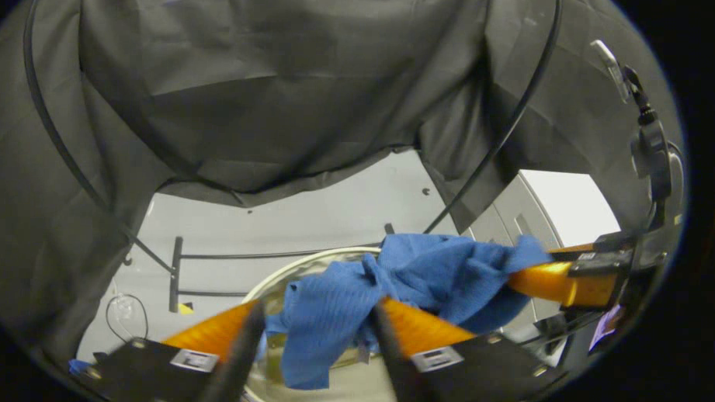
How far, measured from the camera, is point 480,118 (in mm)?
891

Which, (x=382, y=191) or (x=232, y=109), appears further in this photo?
(x=382, y=191)

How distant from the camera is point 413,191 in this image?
1.174 m

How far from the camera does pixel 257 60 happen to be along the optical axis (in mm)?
545

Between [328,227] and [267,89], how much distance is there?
631 millimetres

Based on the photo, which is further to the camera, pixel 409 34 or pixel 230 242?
pixel 230 242

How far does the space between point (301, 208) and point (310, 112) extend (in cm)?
44.4

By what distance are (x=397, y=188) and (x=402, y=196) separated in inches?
2.11

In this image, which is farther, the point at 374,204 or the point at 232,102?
the point at 374,204

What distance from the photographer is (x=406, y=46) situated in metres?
0.621

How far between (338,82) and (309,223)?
611 millimetres

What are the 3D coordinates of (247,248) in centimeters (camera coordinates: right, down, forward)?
(-40.6, 21.4, 85.3)

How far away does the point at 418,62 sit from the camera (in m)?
0.685

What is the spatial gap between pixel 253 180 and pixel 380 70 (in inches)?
26.55

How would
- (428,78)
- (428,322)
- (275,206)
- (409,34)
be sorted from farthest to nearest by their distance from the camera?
(275,206)
(428,78)
(409,34)
(428,322)

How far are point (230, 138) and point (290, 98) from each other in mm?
268

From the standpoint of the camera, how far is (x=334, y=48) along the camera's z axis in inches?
22.89

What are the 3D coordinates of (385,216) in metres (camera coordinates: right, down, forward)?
(0.123, 0.076, 1.076)

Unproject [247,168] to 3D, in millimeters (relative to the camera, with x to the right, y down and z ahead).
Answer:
(-417, -139, 866)

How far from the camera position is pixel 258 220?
0.925 metres

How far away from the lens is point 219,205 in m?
0.902

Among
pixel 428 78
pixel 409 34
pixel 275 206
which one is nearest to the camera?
pixel 409 34

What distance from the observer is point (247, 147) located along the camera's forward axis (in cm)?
79.8
